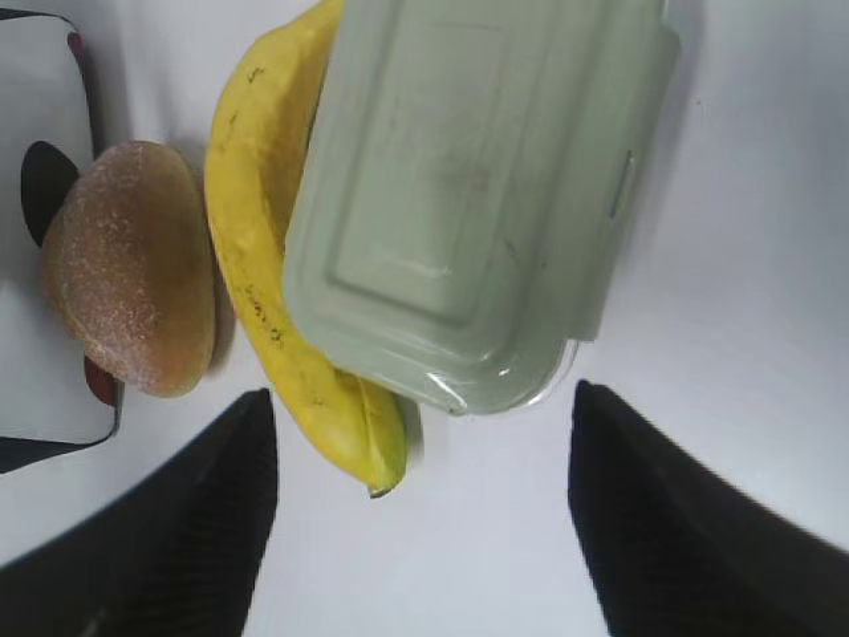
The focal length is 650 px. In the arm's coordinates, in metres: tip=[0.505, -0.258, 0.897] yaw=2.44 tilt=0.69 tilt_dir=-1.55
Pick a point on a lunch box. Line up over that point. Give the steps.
Lunch box: pixel (471, 199)
Spot straight below the gripper: (523, 402)
Error right in the image ~ -0.012 m
Error up in the image ~ 0.055 m
Image right, in the arm's axes = (cos(yaw), sin(yaw)) = (cos(2.44), sin(2.44)) = (-0.764, 0.645)
Image up, in the arm's axes = (-sin(yaw), cos(yaw)) = (-0.645, -0.764)
Move = error right * image right + error up * image up = -0.012 * (-0.764, 0.645) + 0.055 * (-0.645, -0.764) = (-0.026, -0.050) m
Target = tip + move = (0.505, -0.258) + (-0.026, -0.050) = (0.479, -0.308) m
Length of the move = sqrt((-0.026)**2 + (-0.050)**2) = 0.056 m
Lined up to begin with (within 0.02 m)? 0.056 >= 0.02, so no
